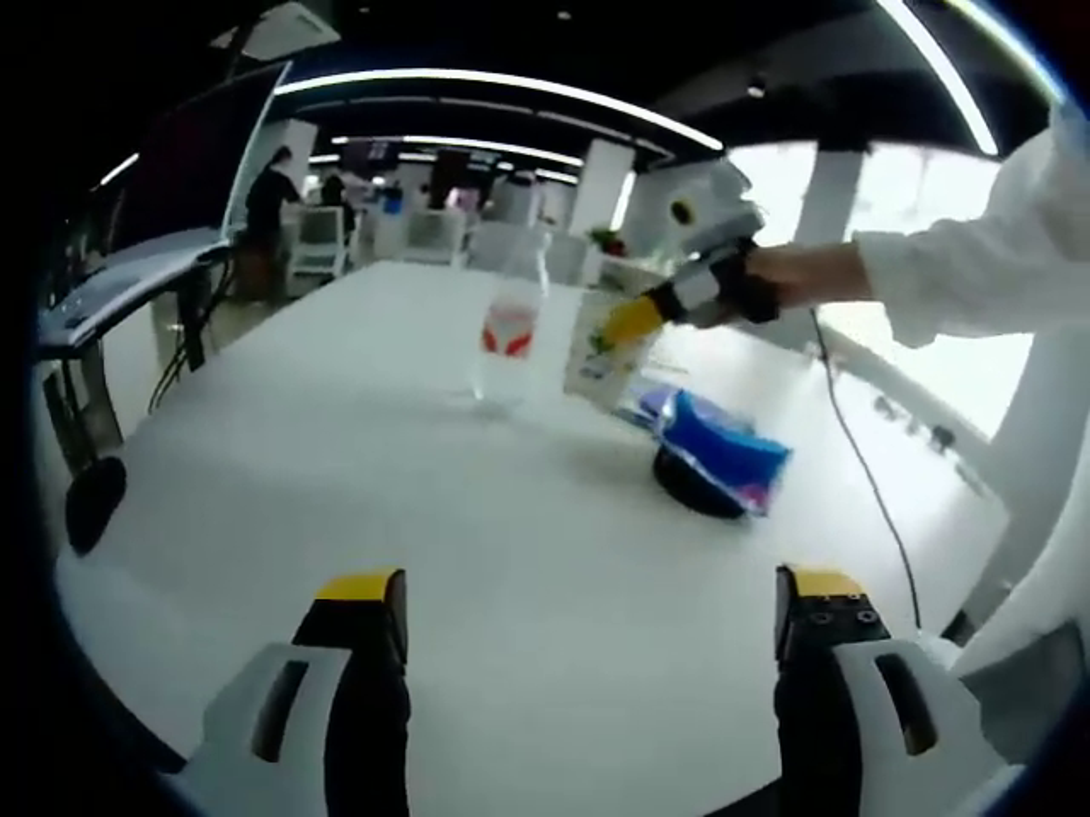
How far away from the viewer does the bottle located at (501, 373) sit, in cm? 32.6 centimeters
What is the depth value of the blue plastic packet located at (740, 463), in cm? 30.8 centimeters
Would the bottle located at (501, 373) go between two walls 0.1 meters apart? yes
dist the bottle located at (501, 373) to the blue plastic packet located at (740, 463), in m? 0.235 meters
